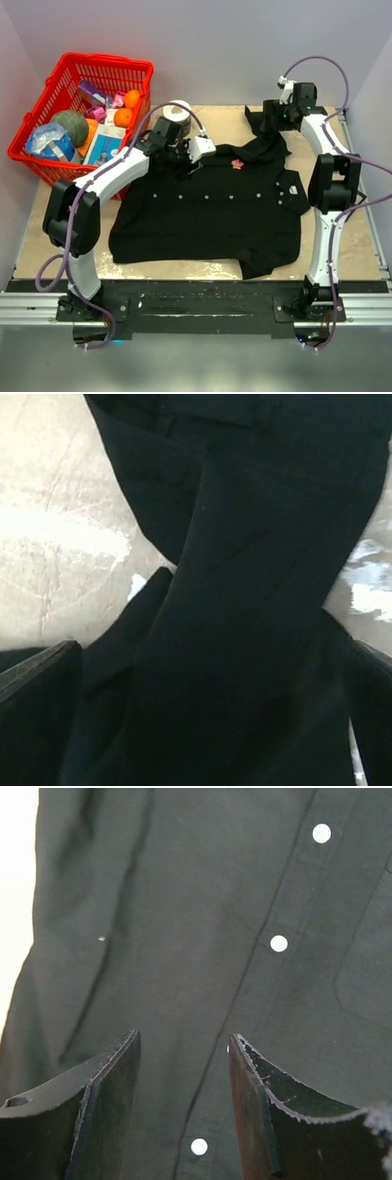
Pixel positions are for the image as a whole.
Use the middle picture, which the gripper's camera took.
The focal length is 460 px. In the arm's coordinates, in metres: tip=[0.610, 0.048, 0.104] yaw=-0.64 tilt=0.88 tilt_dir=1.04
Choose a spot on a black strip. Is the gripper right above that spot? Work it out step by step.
Black strip: pixel (240, 578)
Spot straight below the gripper: (227, 636)
Error right in the picture ≈ 0.005 m
Error up in the picture ≈ 0.026 m
Picture right, in the arm's axes = (cos(yaw), sin(yaw)) = (cos(-0.64), sin(-0.64)) = (0.802, -0.597)
Picture up, in the arm's axes = (-sin(yaw), cos(yaw)) = (0.597, 0.802)
Move = error right × picture right + error up × picture up = 0.005 × (0.802, -0.597) + 0.026 × (0.597, 0.802) = (0.020, 0.018) m
New position = tip + move = (0.610, 0.048) + (0.020, 0.018) = (0.630, 0.066) m
Length of the move = √(0.020² + 0.018²) = 0.027 m
Lined up (within 0.02 m)? 0.027 ≥ 0.02, so no
